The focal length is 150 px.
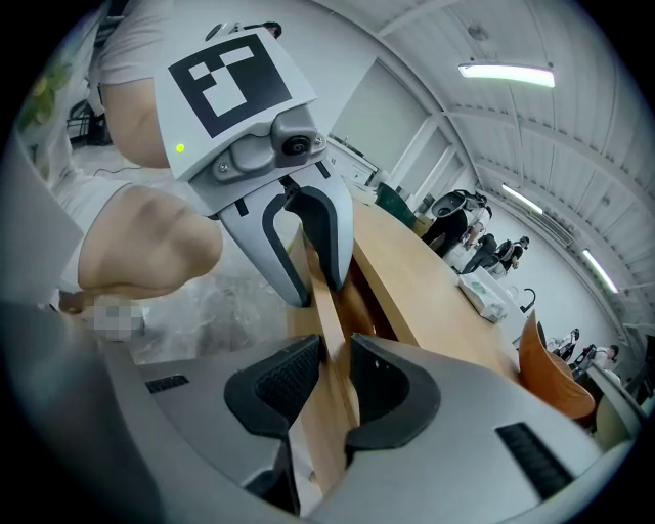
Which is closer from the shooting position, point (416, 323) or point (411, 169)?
point (416, 323)

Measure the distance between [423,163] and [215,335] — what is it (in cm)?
413.6

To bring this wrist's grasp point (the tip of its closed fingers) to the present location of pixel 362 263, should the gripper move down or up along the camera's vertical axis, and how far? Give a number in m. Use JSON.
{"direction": "up", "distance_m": 0.050}

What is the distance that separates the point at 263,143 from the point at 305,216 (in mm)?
75

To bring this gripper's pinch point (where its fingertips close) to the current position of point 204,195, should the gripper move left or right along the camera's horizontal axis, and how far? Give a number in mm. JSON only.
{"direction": "left", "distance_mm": 80}

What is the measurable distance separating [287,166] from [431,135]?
3.87 meters

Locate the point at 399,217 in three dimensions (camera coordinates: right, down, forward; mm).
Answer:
(1167, -777, 2627)

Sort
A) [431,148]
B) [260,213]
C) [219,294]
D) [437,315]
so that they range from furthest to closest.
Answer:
[431,148] → [219,294] → [437,315] → [260,213]

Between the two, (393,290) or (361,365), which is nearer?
(361,365)

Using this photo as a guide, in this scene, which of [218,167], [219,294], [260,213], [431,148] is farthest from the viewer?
[431,148]

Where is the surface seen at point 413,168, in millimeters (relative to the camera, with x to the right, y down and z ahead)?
(1723, -2015, 2873)

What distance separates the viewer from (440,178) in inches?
123.36

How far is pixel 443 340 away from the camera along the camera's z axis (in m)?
0.12

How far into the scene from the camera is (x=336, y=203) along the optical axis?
11.7cm

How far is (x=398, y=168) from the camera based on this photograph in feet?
9.15

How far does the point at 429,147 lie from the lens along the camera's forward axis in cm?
259.2

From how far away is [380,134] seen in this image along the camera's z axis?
90.59 inches

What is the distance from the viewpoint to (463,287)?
29.5 centimetres

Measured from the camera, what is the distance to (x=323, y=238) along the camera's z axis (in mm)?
131

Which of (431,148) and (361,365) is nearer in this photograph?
(361,365)

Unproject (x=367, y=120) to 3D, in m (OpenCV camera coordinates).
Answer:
(0.562, -2.411, 2.083)

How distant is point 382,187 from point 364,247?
9.061ft

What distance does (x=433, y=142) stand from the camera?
99.23 inches

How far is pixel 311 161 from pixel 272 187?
3.5cm

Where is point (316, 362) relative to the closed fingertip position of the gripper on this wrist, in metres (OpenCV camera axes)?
(-0.006, 0.020, -0.009)

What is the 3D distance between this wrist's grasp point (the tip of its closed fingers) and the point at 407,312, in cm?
7.8

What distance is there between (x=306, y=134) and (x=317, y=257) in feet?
0.34
